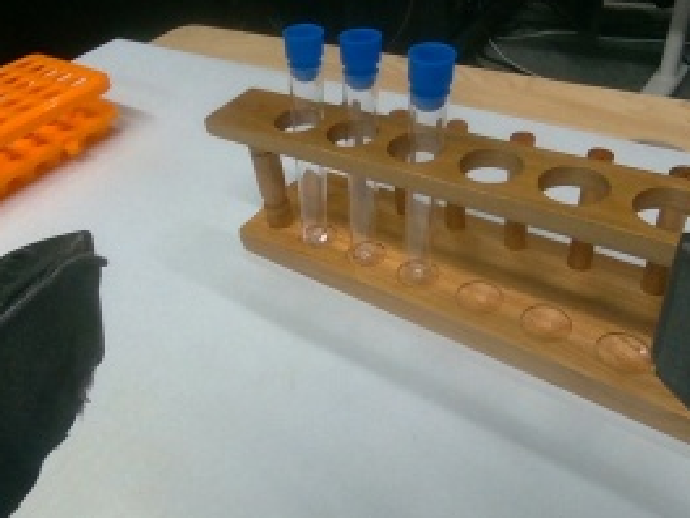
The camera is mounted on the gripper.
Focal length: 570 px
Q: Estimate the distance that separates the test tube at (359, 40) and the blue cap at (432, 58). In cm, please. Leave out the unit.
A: 4.0
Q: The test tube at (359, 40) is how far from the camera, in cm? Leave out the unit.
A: 22.1
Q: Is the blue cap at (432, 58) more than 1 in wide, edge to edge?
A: no
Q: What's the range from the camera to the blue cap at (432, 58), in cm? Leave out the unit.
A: 19.2
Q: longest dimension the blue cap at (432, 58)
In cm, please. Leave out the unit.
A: 2.2
